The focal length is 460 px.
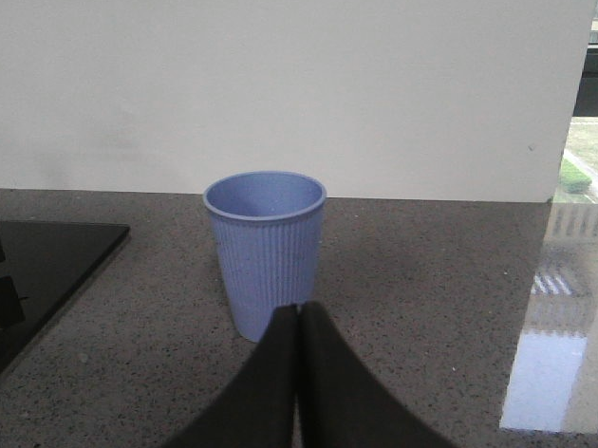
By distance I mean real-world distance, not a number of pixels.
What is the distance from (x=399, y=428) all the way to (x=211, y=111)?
514 millimetres

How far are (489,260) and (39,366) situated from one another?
1.223ft

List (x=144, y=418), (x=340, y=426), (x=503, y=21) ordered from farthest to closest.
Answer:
1. (x=503, y=21)
2. (x=144, y=418)
3. (x=340, y=426)

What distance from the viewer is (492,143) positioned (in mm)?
511

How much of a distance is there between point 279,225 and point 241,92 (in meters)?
0.296

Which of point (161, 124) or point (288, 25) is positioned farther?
point (161, 124)

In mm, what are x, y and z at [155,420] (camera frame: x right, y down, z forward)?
(-84, 115, 279)

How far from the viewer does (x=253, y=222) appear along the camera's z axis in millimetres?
272

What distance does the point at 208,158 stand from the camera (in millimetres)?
565

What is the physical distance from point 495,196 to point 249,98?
306 millimetres

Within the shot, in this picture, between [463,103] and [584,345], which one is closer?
[584,345]

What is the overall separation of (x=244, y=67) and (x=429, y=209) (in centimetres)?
26.1

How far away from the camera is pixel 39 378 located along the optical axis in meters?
0.310

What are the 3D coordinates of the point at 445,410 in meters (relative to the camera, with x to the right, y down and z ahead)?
(0.087, 0.111, 0.281)

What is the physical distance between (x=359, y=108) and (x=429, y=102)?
0.075m

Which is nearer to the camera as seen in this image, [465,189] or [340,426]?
[340,426]

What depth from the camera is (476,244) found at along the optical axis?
45.7 centimetres

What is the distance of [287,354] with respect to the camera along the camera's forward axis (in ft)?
0.275

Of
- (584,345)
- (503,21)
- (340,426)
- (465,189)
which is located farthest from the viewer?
(465,189)

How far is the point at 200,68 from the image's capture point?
1.695 feet

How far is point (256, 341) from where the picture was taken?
33.2cm

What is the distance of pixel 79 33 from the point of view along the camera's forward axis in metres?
0.510

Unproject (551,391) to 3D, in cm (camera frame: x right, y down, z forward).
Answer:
(15.7, 10.4, 29.3)
